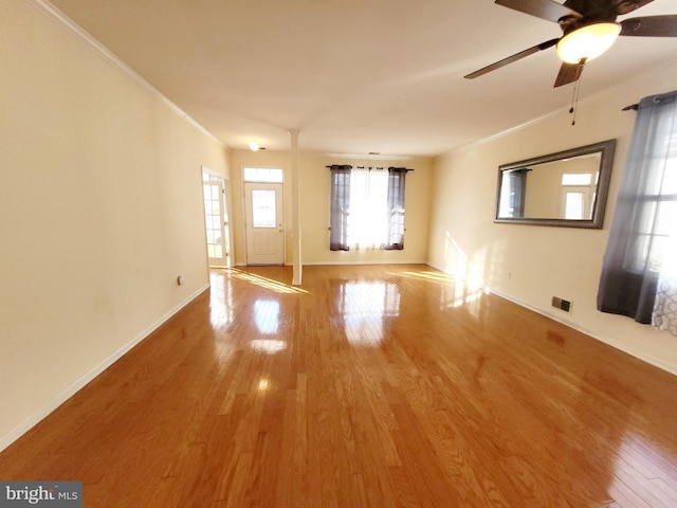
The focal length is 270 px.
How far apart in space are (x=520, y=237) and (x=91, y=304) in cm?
496

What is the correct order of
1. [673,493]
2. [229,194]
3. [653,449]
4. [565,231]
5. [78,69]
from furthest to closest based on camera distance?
1. [229,194]
2. [565,231]
3. [78,69]
4. [653,449]
5. [673,493]

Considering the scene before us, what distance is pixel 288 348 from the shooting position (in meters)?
2.55

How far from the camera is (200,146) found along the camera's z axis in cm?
419

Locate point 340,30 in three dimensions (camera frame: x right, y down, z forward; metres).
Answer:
(0.01, -1.57, 1.87)

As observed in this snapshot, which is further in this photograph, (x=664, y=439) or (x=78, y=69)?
(x=78, y=69)

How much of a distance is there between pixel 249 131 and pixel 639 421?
5.30 metres

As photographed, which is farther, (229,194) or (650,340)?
(229,194)

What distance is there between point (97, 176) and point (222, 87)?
1477 millimetres

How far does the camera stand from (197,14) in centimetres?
174

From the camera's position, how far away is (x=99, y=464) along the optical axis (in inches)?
53.7

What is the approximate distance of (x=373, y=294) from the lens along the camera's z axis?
4.27 meters

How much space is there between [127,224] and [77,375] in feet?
4.09

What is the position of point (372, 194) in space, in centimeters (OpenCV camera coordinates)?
(82, -142, 636)

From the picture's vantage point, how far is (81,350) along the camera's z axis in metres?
1.95

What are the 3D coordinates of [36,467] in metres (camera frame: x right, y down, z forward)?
(-1.51, 1.07, 1.34)

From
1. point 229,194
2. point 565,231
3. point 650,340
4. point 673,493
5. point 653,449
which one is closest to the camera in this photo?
point 673,493

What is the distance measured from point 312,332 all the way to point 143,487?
177cm

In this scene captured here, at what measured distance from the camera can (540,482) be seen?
132 cm

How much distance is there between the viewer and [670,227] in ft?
7.35

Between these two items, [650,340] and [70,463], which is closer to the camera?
[70,463]

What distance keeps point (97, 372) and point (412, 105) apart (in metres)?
4.01

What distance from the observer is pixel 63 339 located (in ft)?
5.91
